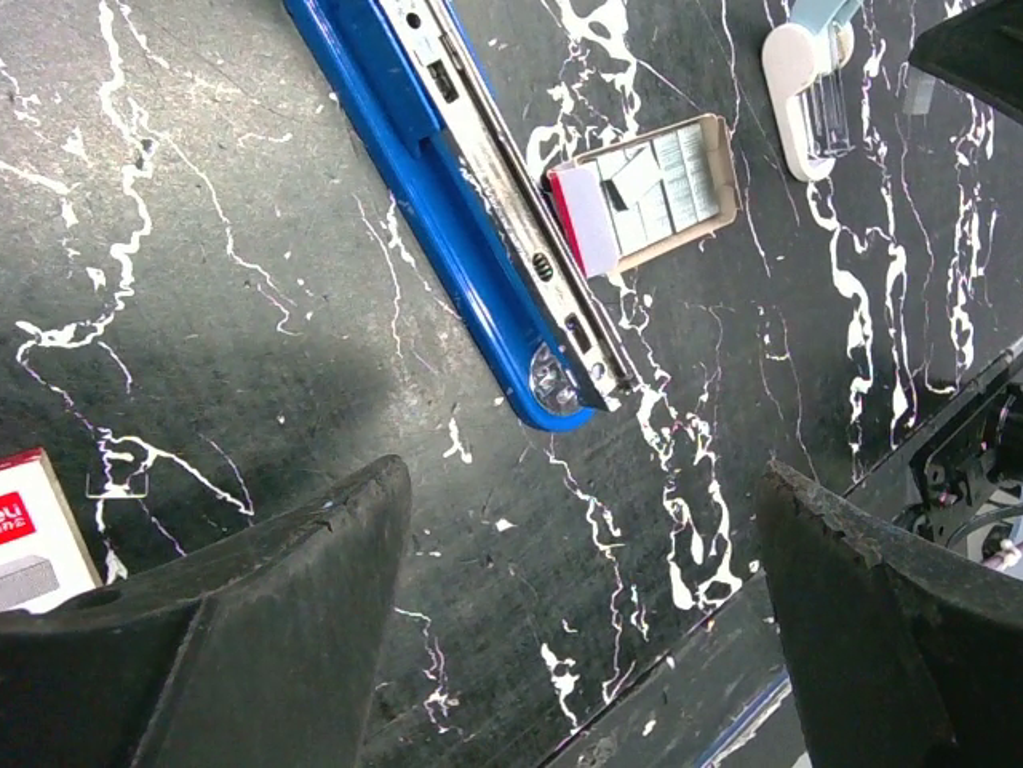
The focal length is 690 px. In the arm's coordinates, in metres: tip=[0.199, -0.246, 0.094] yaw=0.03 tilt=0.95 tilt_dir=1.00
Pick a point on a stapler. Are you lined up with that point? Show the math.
Stapler: pixel (390, 44)
Going straight down, the gripper lands at: (420, 418)
Offset right in the picture ≈ -0.018 m
Offset up in the picture ≈ 0.098 m
Picture right, in the arm's axes = (cos(yaw), sin(yaw)) = (cos(0.03), sin(0.03)) = (1.000, 0.030)
Picture up, in the arm's axes = (-sin(yaw), cos(yaw)) = (-0.030, 1.000)
Move = offset right × picture right + offset up × picture up = -0.018 × (1.000, 0.030) + 0.098 × (-0.030, 1.000) = (-0.021, 0.097) m
Target = tip + move = (0.199, -0.246) + (-0.021, 0.097) = (0.178, -0.149) m
Length of the move = √((-0.021)² + 0.097²) = 0.099 m
Lined up (within 0.02 m)? 0.099 ≥ 0.02, so no
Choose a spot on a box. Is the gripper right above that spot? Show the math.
Box: pixel (644, 192)
Going straight down, the gripper lands at: (420, 418)
Offset right in the picture ≈ 0.077 m
Offset up in the picture ≈ 0.072 m
Picture right, in the arm's axes = (cos(yaw), sin(yaw)) = (cos(0.03), sin(0.03)) = (1.000, 0.030)
Picture up, in the arm's axes = (-sin(yaw), cos(yaw)) = (-0.030, 1.000)
Move = offset right × picture right + offset up × picture up = 0.077 × (1.000, 0.030) + 0.072 × (-0.030, 1.000) = (0.075, 0.074) m
Target = tip + move = (0.199, -0.246) + (0.075, 0.074) = (0.274, -0.172) m
Length of the move = √(0.075² + 0.074²) = 0.105 m
Lined up (within 0.02 m)? 0.105 ≥ 0.02, so no
